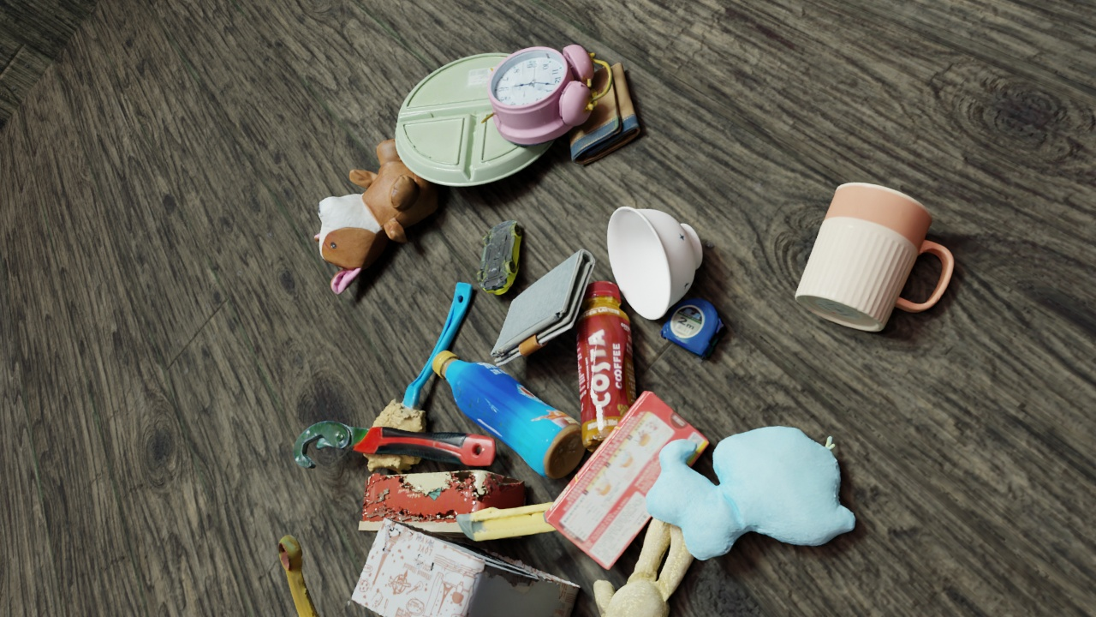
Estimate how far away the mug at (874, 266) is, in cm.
68.3
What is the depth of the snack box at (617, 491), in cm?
72.7
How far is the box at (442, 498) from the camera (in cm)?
83.2
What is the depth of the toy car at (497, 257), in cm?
95.6
